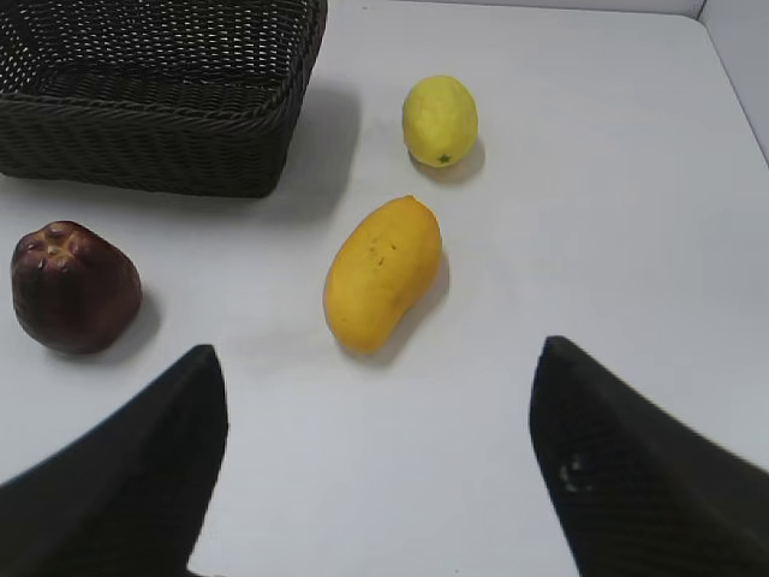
Question: Which way is the basket at x=156, y=152, left or right of the gripper jaws?
Answer: My answer: left.

Question: Advance the TCP 13 cm along its approach direction: would it remain short of the basket at x=156, y=152?
Answer: Yes.

